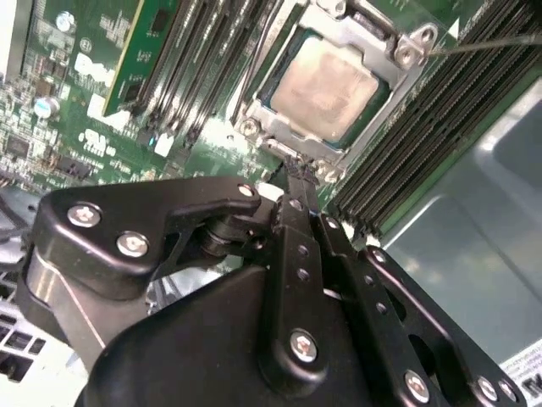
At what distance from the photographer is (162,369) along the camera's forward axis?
5.3cm

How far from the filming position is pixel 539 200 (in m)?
0.14

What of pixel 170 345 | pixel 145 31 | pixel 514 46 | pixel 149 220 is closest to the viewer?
pixel 170 345

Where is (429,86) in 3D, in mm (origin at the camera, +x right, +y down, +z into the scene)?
(81, -58, 169)

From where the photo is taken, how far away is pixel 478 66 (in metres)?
0.16

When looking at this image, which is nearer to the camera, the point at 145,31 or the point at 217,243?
the point at 217,243

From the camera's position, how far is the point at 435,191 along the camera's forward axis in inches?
7.86

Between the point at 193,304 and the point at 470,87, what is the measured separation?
0.17 metres

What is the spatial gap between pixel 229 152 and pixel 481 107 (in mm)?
136

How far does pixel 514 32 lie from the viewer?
0.15 metres

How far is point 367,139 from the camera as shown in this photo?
18.2cm

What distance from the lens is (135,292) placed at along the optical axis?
68 mm

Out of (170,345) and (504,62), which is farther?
(504,62)

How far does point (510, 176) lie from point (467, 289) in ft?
0.19

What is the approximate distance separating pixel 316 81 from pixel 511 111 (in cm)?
10.8

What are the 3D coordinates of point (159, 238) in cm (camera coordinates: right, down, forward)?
(-2.4, 0.8, 7.4)

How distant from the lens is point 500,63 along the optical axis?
0.16 meters

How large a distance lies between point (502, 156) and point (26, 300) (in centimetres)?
20.6

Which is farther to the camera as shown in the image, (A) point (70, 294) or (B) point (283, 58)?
(B) point (283, 58)

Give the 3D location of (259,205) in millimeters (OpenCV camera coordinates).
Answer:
(-3, 1, 119)

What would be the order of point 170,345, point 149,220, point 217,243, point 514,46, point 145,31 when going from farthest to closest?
1. point 514,46
2. point 145,31
3. point 217,243
4. point 149,220
5. point 170,345

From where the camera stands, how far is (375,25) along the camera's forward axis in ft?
0.50

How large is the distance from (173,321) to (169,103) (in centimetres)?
13.7
